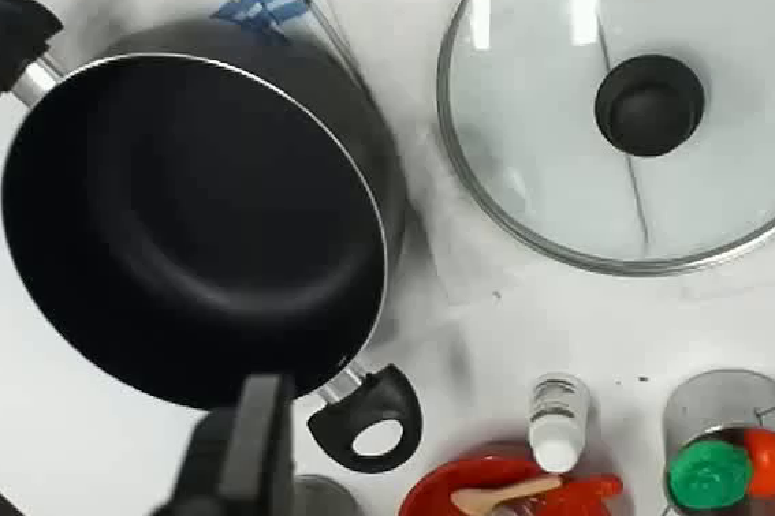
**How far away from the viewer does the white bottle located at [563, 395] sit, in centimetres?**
The white bottle located at [563, 395] sits about 70.6 centimetres away.

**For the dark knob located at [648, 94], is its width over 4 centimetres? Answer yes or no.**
yes

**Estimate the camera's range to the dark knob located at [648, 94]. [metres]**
The camera is 0.555 metres from the dark knob located at [648, 94].

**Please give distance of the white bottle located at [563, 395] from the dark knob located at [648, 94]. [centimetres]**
Roughly 23.6 centimetres in a straight line.

